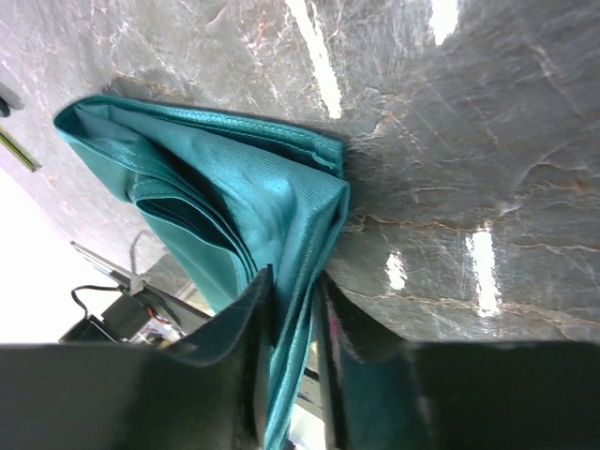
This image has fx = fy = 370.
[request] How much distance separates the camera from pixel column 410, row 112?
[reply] 0.09 meters.
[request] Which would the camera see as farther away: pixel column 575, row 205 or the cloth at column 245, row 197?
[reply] The cloth at column 245, row 197.
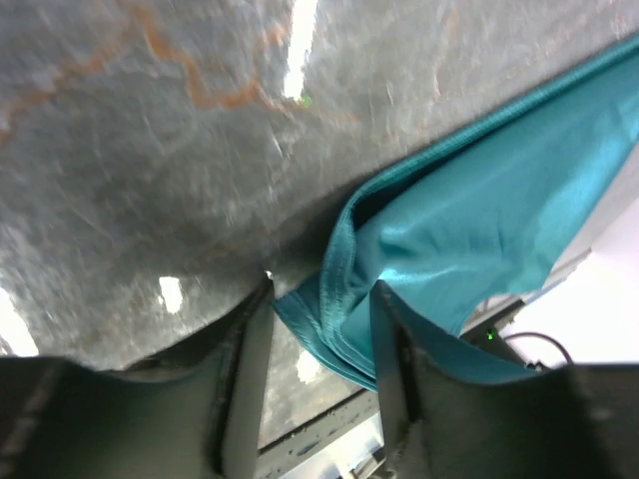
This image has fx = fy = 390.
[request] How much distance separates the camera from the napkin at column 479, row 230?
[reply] 0.19 meters.
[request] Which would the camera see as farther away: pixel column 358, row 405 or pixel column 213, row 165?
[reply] Pixel column 358, row 405.
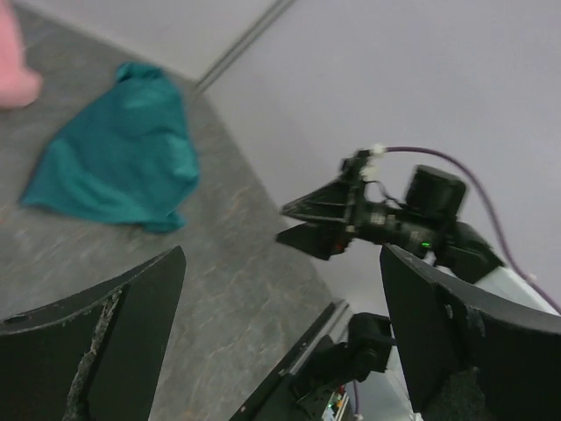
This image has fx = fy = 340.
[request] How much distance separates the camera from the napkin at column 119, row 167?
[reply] 0.50 meters.
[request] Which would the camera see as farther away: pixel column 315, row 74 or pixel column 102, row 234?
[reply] Pixel column 315, row 74.
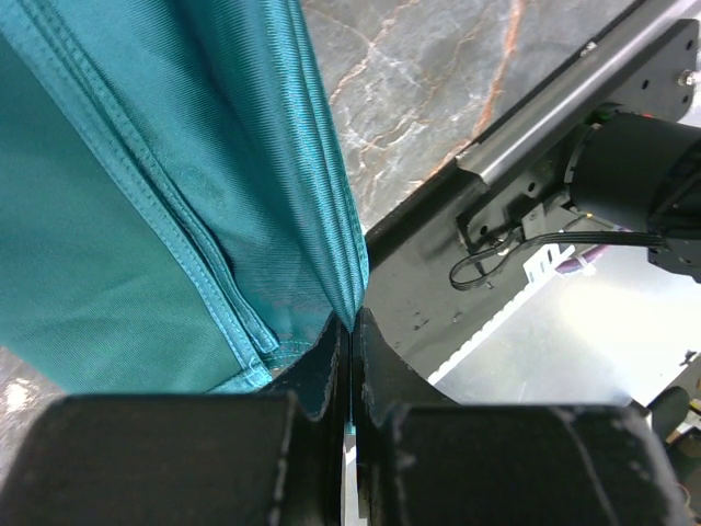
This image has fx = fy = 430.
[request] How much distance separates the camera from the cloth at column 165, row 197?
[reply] 0.16 meters.
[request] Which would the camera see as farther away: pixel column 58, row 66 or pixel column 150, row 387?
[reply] Pixel column 150, row 387.
